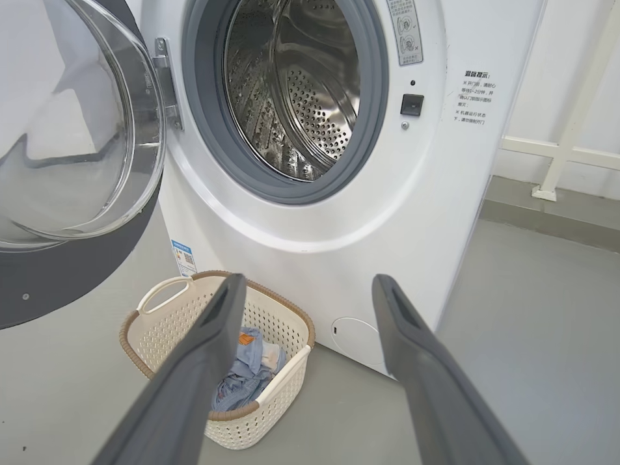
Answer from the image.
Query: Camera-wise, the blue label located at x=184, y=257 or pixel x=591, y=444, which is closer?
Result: pixel x=591, y=444
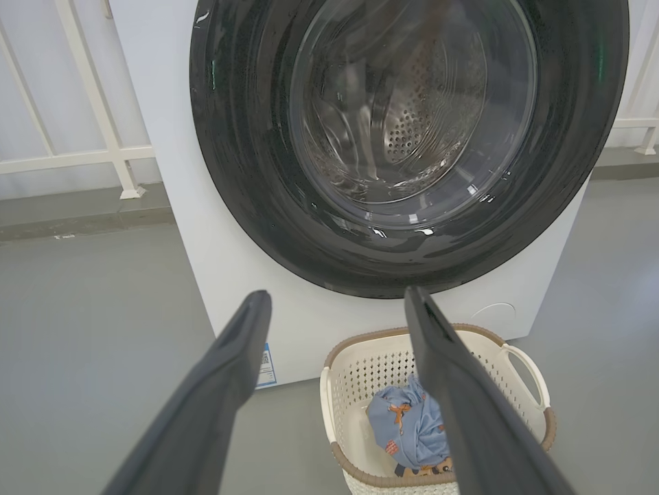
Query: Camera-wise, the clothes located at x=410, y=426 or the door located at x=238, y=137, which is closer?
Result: the door
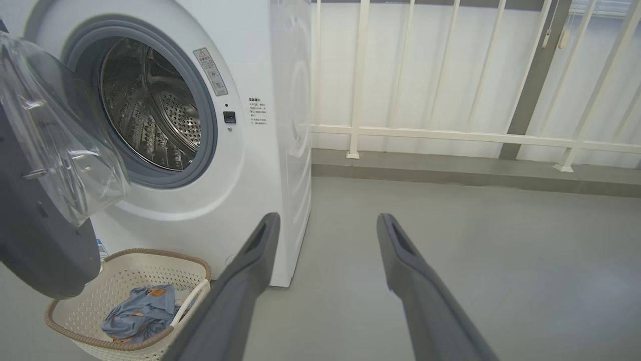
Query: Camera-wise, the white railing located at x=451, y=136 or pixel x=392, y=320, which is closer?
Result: pixel x=392, y=320
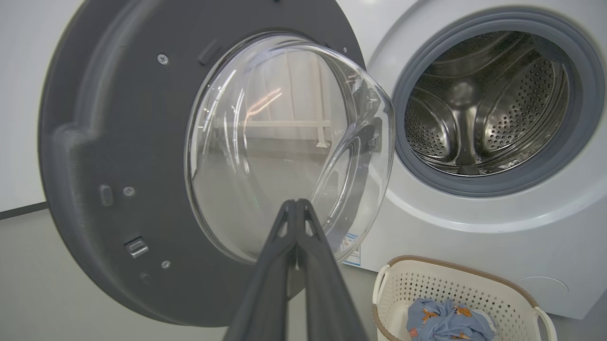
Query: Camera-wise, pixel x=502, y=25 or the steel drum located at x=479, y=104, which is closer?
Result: pixel x=502, y=25
